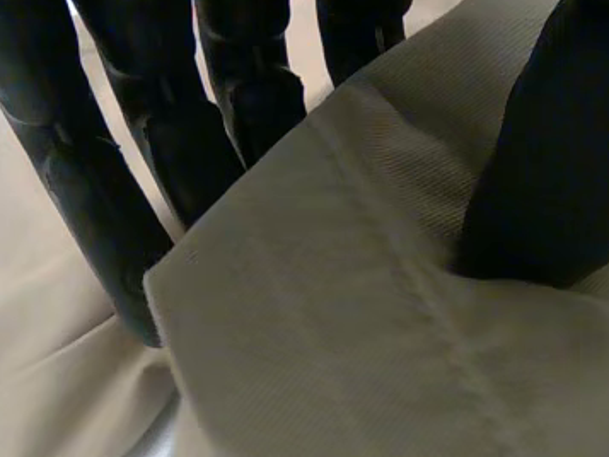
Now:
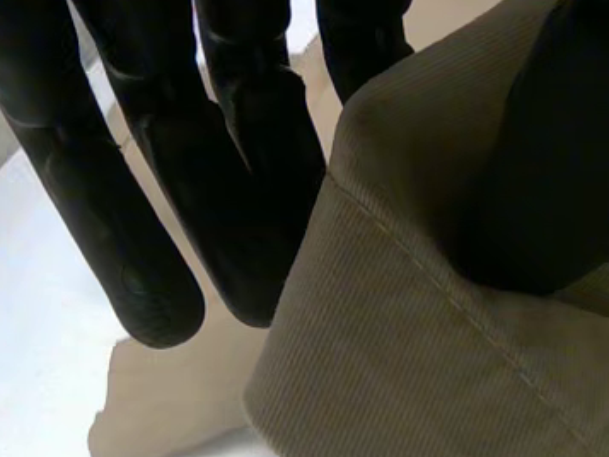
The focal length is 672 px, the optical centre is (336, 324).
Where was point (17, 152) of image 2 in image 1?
out of view
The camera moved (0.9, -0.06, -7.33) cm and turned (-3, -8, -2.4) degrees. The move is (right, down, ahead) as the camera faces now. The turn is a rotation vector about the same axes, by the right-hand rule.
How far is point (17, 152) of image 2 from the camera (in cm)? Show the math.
In image 1: out of view, so can't triangulate
Depth by eye ≈ 67.4 cm
